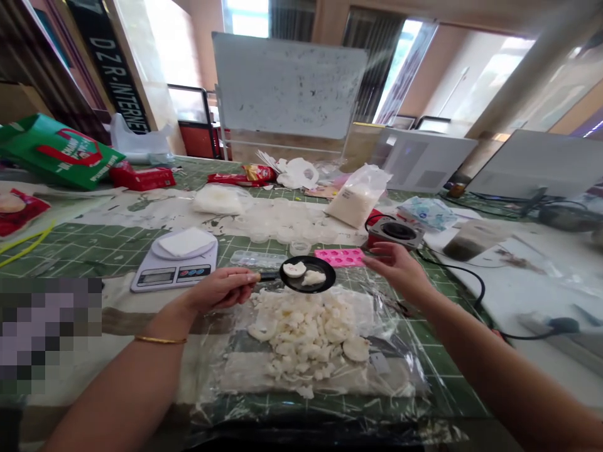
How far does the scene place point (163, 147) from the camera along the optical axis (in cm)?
103.9

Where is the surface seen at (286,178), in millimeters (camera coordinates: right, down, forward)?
(-68, -286, 904)

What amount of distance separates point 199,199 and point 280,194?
0.327m

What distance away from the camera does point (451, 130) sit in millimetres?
2408

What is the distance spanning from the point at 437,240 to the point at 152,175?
1.037m

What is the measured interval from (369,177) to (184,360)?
2.106 ft

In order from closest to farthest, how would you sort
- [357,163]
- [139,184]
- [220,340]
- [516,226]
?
[220,340] < [139,184] < [516,226] < [357,163]

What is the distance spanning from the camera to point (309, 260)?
15.10 inches

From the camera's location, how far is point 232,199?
66.1 cm

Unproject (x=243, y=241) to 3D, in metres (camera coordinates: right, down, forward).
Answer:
(-0.154, 0.054, 0.528)

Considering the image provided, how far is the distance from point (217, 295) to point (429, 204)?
703 millimetres

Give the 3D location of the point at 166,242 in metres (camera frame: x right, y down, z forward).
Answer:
(-0.300, 0.049, 0.434)

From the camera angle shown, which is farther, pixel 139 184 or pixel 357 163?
pixel 357 163

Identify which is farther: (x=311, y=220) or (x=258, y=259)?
(x=311, y=220)

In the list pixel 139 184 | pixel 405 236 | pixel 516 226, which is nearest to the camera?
pixel 405 236

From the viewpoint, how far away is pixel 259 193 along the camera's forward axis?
2.705ft

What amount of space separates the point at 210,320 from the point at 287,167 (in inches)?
34.91

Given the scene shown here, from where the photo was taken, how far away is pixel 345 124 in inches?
74.68

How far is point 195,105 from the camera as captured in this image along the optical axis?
2.401 m

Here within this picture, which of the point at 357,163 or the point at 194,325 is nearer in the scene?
the point at 194,325

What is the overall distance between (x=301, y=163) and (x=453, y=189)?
84.1 centimetres

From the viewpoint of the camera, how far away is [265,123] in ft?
6.261

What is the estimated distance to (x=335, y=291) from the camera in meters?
0.399
